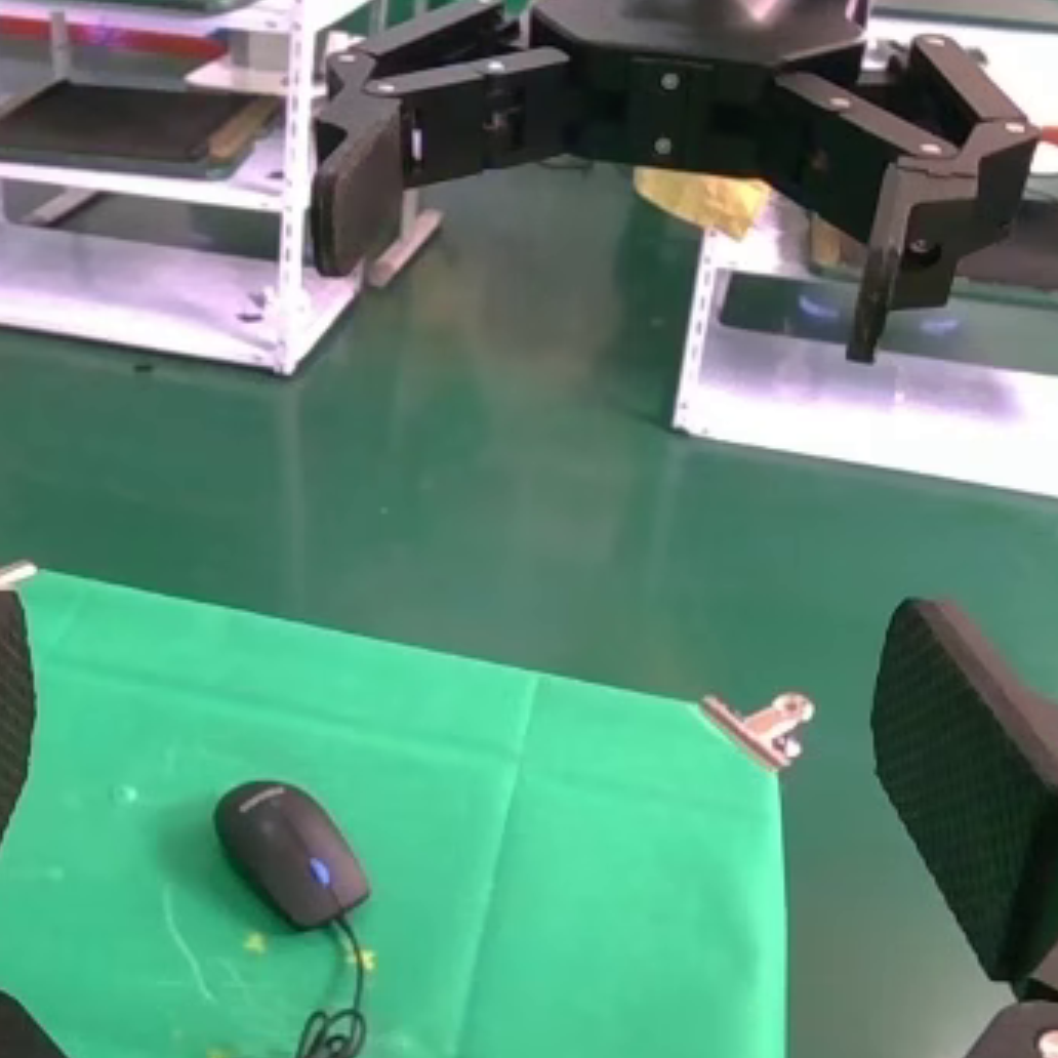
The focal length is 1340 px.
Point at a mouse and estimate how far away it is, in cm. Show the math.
Pixel: (275, 828)
Endpoints: (245, 784), (334, 917)
Span in the image = sqrt((334 - 245)^2 + (917 - 784)^2) = 160 px
Real span ≈ 9.2 cm
Depth = focal length * real span / span in the image = 1340 * 9.2 / 160 = 77.0 cm
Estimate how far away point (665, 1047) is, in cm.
68.2
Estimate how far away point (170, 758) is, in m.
0.834
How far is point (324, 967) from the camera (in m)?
0.710
